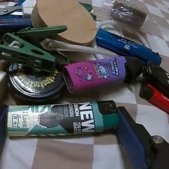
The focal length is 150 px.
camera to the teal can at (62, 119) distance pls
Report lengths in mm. 99 mm
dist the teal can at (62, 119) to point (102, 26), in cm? 12.3 cm
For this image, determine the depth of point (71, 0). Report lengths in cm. 14.8 cm
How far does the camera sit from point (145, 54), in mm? 158 mm
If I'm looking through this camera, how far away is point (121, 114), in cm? 10.4 cm
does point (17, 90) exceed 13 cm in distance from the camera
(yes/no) no
